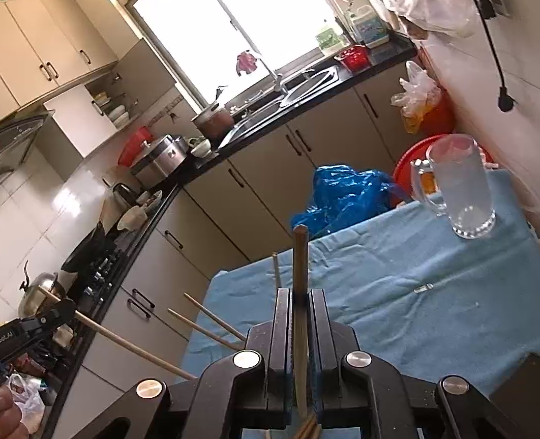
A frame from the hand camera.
[request] Can you tell if point 281,355 is closer to the camera than point 384,203? Answer yes or no.
[reply] yes
[request] Does point 283,11 lie farther from the camera than point 179,99? Answer yes or no.
[reply] no
[request] Please report the distance between the lens and point 300,148.
[reply] Point 300,148 lies at roughly 1.51 m from the camera.
